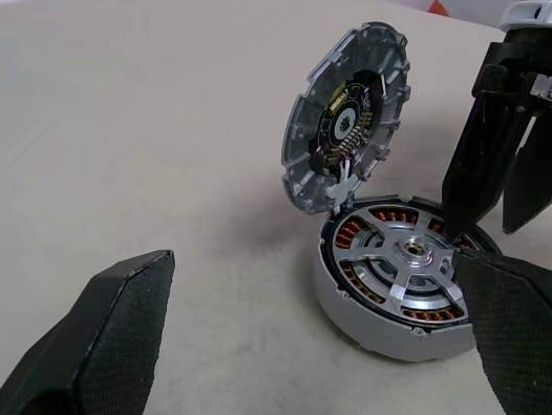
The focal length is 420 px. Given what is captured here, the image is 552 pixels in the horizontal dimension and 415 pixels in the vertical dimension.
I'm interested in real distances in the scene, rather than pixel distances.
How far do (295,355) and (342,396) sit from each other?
0.03 meters

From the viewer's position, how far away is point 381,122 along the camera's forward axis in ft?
0.68

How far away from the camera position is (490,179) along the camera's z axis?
0.629ft

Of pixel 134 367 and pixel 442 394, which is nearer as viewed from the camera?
pixel 134 367

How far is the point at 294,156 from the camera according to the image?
0.17 m

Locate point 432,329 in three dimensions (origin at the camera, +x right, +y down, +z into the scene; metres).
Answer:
(0.063, 0.049, 0.165)

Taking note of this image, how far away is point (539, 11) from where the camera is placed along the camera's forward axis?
173 mm

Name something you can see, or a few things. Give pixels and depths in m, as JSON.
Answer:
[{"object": "rotor", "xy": [406, 261], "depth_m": 0.194}]

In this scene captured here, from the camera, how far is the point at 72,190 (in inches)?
9.89

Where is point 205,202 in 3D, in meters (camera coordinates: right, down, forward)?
(-0.043, -0.003, 0.253)

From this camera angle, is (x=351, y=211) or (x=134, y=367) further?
(x=351, y=211)

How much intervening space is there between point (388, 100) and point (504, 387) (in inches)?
5.81

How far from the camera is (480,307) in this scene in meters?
0.09

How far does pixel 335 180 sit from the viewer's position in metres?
0.20

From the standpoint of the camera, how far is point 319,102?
0.17 meters

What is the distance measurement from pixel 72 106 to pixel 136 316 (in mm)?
306

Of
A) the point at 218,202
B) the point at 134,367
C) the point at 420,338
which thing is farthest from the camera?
the point at 218,202

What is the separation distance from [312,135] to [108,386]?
0.13m
